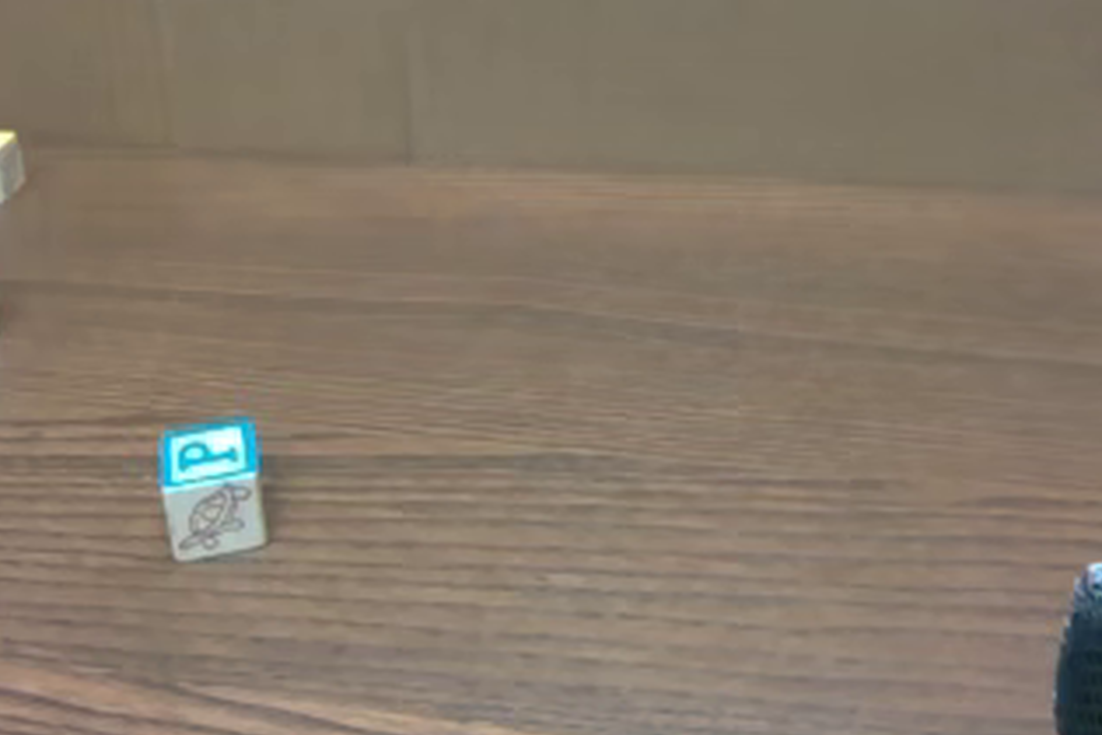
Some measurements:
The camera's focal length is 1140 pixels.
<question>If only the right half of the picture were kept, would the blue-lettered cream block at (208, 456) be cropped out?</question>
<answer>Yes.</answer>
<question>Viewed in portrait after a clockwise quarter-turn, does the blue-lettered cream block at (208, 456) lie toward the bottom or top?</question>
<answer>Top.</answer>
